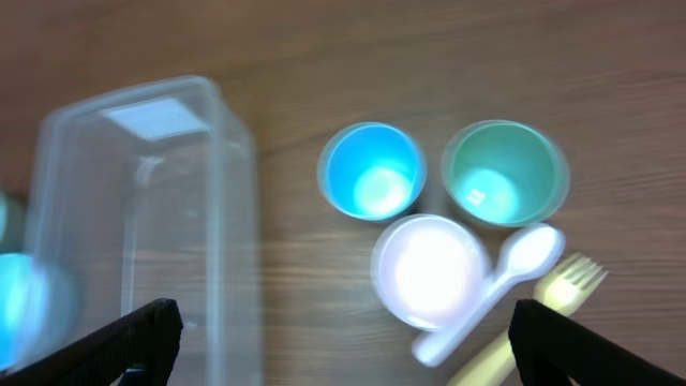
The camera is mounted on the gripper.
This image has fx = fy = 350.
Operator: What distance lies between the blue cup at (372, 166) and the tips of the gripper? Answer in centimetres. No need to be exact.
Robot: 25 cm
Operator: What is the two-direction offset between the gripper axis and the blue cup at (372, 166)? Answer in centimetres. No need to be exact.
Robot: right by 3 cm, down by 5 cm
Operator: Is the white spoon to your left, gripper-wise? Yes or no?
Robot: no
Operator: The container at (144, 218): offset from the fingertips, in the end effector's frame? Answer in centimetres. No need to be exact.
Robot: left by 23 cm, down by 13 cm, forward by 28 cm
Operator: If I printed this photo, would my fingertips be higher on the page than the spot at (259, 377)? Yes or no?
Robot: yes
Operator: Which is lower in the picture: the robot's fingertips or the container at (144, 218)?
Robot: the robot's fingertips
